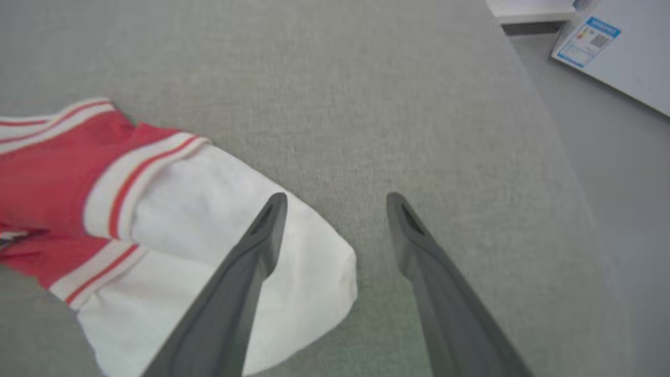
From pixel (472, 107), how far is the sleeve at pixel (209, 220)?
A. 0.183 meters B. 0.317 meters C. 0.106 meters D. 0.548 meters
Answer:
A
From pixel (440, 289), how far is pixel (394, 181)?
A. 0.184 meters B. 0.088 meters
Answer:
B
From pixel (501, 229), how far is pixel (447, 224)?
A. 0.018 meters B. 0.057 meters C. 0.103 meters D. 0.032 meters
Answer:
D
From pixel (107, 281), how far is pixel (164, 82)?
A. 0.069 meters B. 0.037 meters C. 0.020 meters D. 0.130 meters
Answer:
D
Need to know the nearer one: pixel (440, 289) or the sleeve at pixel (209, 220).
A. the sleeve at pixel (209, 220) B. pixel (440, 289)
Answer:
B
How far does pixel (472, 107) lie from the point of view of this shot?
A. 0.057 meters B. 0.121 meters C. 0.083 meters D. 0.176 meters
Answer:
D
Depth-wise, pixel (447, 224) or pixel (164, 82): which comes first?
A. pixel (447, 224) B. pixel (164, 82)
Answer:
A
